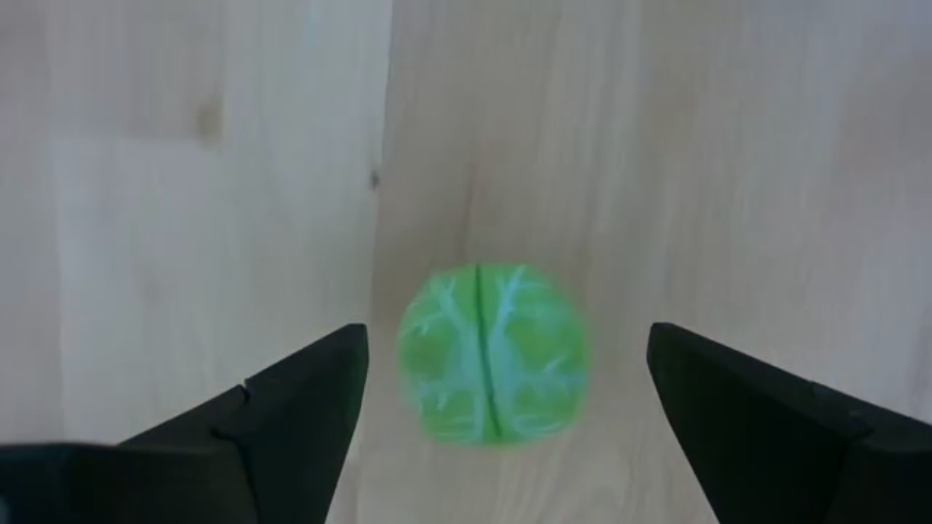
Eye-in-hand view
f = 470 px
### How far must the end effector move forward until its tips are level with the green ball?
Roughly 0.3 inches.

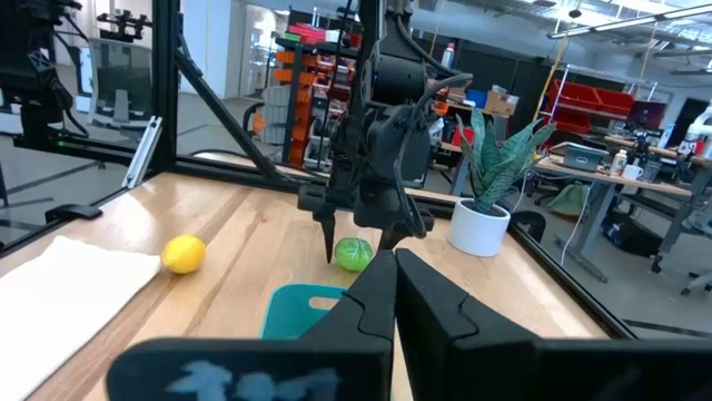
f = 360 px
### How far must the end effector move forward until its tips are level with the green ball?
Roughly 12.0 inches.

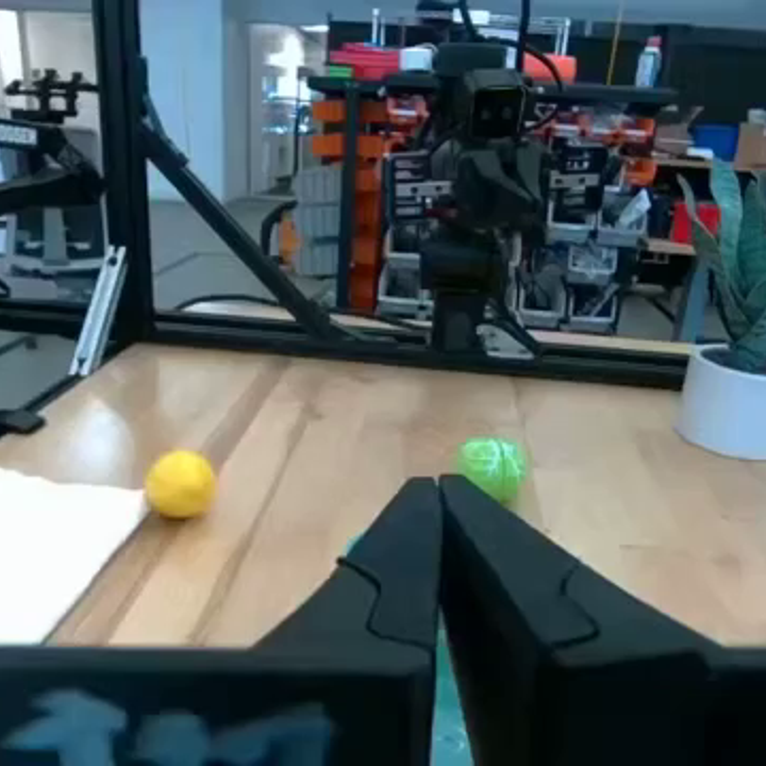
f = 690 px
### How far must the end effector move forward until its tips are level with the green ball?
Roughly 11.8 inches.

